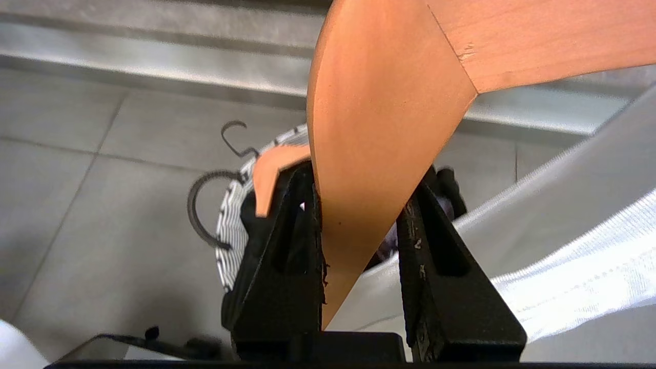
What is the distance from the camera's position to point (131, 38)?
2.641 feet

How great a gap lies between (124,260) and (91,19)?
1.951ft

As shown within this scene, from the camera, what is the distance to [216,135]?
96.8cm

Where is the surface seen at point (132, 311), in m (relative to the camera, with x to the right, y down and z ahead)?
(-0.485, 0.307, 0.807)

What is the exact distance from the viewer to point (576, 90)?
68.2cm

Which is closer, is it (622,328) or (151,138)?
(622,328)

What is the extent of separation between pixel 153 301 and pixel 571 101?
1.081 metres

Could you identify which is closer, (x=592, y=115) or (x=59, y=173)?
(x=592, y=115)

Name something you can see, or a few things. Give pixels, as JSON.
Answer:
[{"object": "wooden hanger", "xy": [379, 103]}]

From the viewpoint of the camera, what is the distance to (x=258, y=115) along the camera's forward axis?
3.214ft

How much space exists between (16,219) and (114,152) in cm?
30.8

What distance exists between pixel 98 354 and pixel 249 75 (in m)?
0.688

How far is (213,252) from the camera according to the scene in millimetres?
848

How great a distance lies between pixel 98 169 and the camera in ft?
3.128

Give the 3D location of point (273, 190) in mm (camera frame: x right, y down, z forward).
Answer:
(-91, 9, 531)

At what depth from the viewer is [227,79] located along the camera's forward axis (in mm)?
926

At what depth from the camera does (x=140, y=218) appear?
35.19 inches
